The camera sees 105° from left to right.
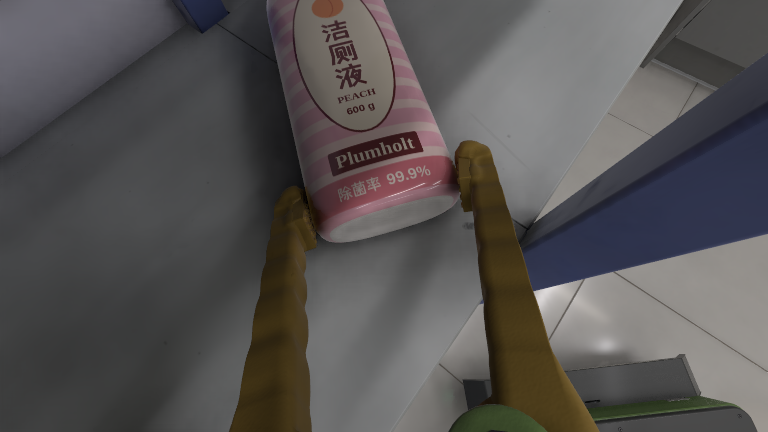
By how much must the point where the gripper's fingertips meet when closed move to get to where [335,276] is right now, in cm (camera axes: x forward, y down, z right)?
(0.7, 5.5, -2.8)

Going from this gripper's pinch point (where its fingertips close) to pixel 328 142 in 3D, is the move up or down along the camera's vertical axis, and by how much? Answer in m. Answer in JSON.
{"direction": "up", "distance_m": 0.020}

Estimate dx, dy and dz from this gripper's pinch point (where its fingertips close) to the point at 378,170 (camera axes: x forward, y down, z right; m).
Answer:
(-0.026, -0.004, -0.002)

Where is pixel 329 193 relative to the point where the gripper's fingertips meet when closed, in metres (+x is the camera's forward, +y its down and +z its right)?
(-0.025, 0.007, -0.026)

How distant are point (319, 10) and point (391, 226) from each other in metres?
0.143

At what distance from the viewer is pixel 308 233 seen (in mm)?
143

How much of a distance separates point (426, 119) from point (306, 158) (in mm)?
68

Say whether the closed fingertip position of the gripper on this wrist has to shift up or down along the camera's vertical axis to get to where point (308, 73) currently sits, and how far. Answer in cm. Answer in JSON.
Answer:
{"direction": "up", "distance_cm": 6.4}

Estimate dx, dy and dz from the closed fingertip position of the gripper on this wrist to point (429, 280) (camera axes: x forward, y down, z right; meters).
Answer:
(0.005, 0.057, 0.028)

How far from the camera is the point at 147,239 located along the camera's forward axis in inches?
7.54

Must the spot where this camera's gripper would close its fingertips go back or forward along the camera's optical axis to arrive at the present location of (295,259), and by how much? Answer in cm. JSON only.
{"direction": "back", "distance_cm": 5.6}

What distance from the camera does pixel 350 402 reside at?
0.515 ft

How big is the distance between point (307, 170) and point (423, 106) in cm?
7.4

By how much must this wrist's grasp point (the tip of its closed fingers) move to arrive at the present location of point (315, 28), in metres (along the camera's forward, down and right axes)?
(0.010, -0.096, -0.041)

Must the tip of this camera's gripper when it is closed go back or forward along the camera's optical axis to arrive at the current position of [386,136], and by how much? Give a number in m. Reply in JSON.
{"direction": "back", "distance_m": 0.019}

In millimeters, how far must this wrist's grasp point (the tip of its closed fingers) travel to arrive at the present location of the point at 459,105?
98

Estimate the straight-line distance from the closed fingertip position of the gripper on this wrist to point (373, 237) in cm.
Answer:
3.6

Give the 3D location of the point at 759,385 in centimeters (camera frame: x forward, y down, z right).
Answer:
(88.8, 50.5, 111.8)

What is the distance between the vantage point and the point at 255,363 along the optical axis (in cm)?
7.4

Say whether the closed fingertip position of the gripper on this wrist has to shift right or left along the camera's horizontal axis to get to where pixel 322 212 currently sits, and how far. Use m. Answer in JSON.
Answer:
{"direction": "left", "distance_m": 0.029}
